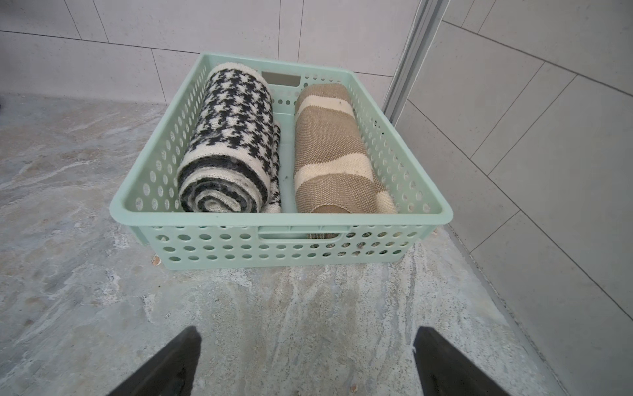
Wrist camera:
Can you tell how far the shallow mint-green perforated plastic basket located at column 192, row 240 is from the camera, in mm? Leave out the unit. 168
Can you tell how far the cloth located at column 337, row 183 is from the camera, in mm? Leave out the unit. 217
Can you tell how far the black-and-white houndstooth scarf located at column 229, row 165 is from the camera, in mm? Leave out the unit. 197
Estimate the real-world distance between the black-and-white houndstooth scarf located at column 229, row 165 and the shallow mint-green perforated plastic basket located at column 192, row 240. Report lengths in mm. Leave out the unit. 66
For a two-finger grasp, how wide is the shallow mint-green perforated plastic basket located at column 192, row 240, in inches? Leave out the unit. 10.0
